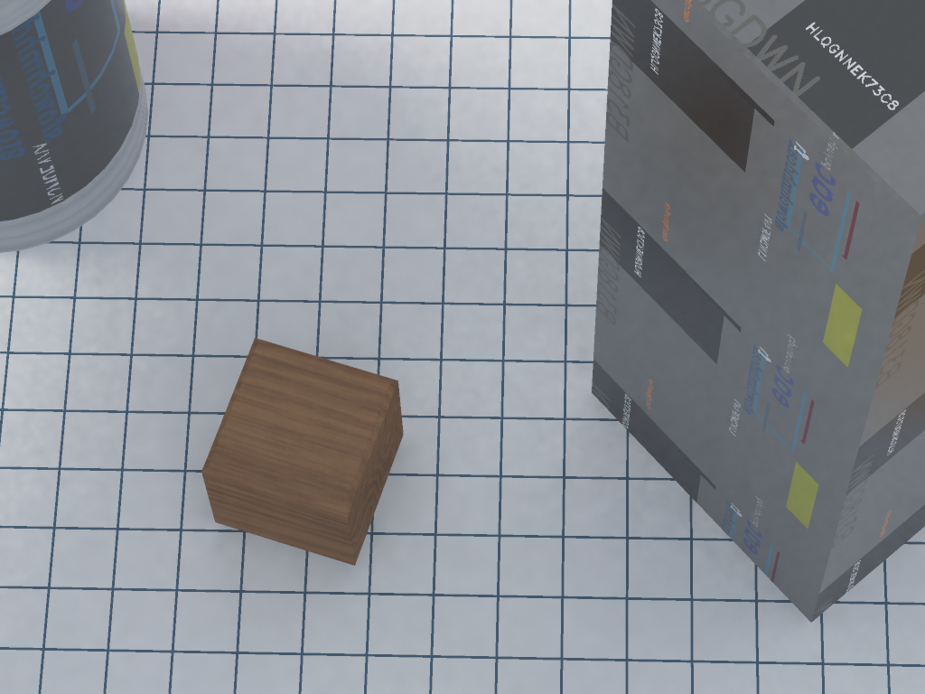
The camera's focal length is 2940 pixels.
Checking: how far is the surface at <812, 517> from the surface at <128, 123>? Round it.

I'd say 7 in.

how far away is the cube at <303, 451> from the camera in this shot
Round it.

Around 24 in.

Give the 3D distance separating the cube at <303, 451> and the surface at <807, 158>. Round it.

7 in or so.

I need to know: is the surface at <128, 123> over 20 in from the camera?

yes

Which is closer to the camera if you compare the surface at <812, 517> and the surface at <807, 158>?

The surface at <807, 158>, it seems.

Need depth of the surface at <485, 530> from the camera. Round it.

Roughly 25 in.

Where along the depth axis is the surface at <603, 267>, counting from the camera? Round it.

It's roughly 23 in from the lens.

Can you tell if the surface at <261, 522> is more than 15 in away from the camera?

yes

